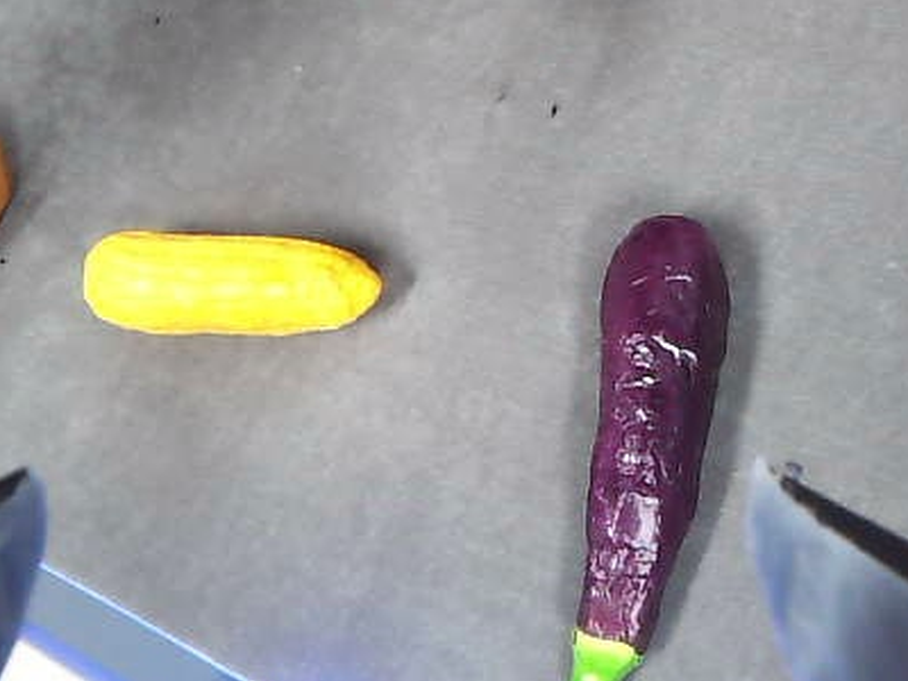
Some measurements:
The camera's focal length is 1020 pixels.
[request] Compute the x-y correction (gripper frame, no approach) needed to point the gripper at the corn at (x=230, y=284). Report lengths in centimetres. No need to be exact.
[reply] Left 7 cm, down 7 cm.
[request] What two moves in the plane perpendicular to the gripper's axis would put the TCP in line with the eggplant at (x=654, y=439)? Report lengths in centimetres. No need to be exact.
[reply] Right 8 cm, down 9 cm.
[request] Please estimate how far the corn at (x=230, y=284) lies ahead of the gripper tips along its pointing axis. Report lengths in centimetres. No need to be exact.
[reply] Around 26 cm.
